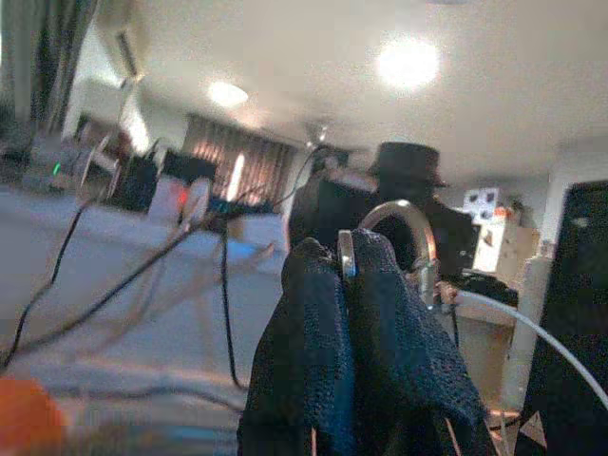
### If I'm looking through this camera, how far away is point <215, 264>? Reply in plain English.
Approximately 52.1 centimetres.

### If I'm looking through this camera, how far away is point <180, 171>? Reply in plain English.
Approximately 56.8 centimetres.

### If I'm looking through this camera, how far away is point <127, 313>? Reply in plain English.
Approximately 48.9 centimetres.

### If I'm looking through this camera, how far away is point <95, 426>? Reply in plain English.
Approximately 42.4 centimetres.

